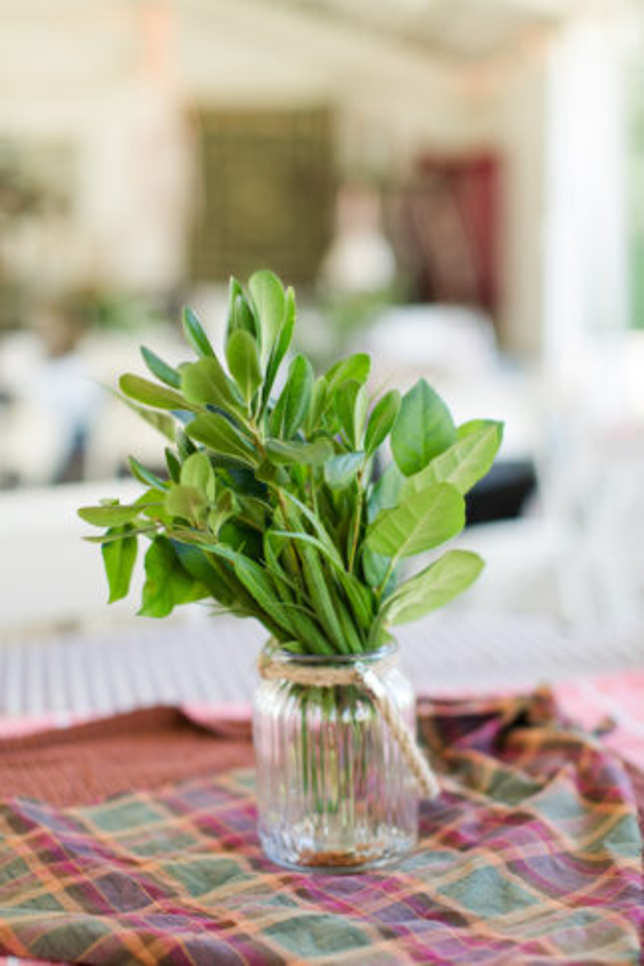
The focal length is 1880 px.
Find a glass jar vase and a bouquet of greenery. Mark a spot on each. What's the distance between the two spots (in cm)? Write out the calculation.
Glass jar vase: pixel (332, 766), depth ≈ 97.6 cm
Bouquet of greenery: pixel (291, 485), depth ≈ 96.3 cm
Offset in the image plane ≈ 14.7 cm
Depth offset = 97.6 − 96.3 = 1.3 cm
Straight-line distance = √(offset in the image plane² + depth offset²) = √(14.7² + 1.3²) = 14.8 cm
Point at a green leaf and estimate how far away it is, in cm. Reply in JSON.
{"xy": [281, 344], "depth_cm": 97.3}
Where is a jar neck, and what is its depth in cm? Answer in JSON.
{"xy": [330, 658], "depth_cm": 97.4}
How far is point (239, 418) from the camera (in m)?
0.93
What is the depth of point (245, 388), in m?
0.92
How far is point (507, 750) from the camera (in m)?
1.13
